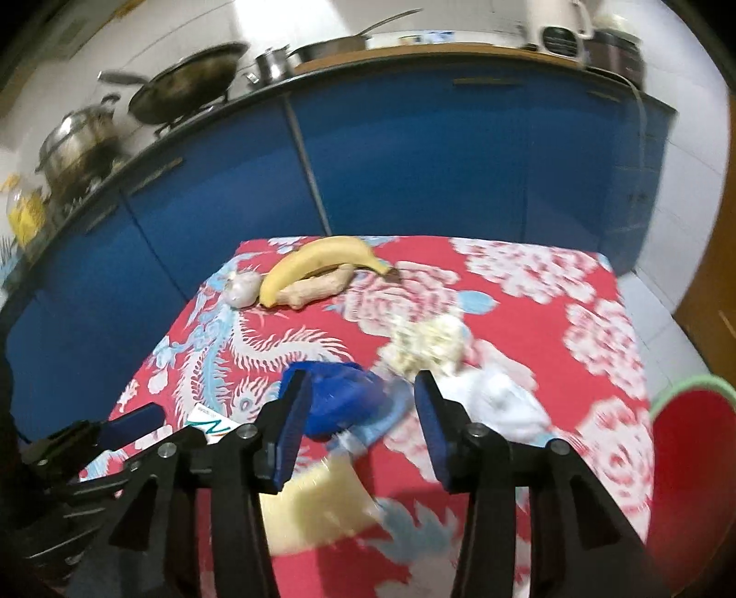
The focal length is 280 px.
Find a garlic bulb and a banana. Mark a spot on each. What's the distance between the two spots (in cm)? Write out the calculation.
Garlic bulb: pixel (241, 289), depth ~ 31.4 cm
Banana: pixel (325, 254), depth ~ 32.9 cm
Difference across the image ~ 10.9 cm
Depth difference = 32.9 - 31.4 = 1.5 cm
Total distance = sqrt(difference across the image**2 + depth difference**2) = sqrt(10.9**2 + 1.5**2) = 11.0 cm
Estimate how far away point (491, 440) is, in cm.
7.1
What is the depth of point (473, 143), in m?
0.463
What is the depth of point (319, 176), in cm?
47.6
